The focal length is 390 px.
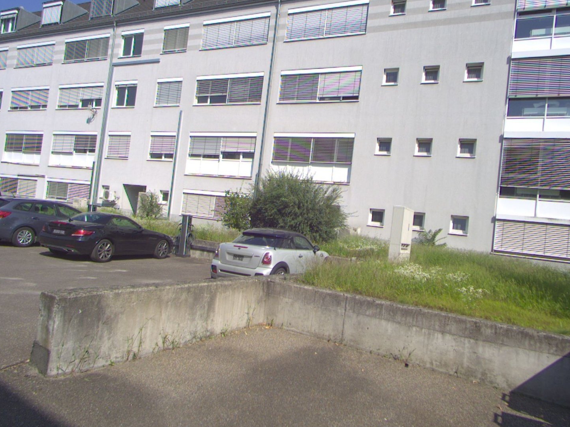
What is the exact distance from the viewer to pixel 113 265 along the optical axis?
400 inches

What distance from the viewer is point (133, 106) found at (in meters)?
23.9

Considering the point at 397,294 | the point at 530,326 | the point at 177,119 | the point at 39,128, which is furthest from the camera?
the point at 39,128

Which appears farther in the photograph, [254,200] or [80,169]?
[80,169]

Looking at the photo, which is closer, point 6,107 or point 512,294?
point 512,294

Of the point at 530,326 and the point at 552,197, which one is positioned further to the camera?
the point at 552,197

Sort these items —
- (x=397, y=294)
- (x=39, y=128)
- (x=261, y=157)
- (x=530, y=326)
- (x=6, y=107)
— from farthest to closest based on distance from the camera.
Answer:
(x=6, y=107)
(x=39, y=128)
(x=261, y=157)
(x=397, y=294)
(x=530, y=326)

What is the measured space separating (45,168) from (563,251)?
29556mm

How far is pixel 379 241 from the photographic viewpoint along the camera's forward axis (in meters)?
15.4

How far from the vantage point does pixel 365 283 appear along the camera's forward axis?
580 cm

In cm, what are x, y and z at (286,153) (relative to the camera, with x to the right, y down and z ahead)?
(8, -329, 2244)

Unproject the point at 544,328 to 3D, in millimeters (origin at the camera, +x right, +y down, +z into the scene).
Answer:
(3000, 1276, 4456)

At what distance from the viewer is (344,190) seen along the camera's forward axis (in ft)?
58.7

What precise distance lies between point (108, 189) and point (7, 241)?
35.9ft

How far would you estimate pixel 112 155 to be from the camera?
79.9 feet

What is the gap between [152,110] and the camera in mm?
23178

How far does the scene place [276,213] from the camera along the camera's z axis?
13.5 m

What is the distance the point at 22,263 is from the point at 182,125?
14417mm

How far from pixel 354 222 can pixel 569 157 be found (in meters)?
10.1

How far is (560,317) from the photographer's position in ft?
17.2

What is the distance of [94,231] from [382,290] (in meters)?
8.11

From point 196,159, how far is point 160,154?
3.94 meters

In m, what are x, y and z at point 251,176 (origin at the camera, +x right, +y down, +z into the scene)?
(-1.71, -1.85, 20.15)
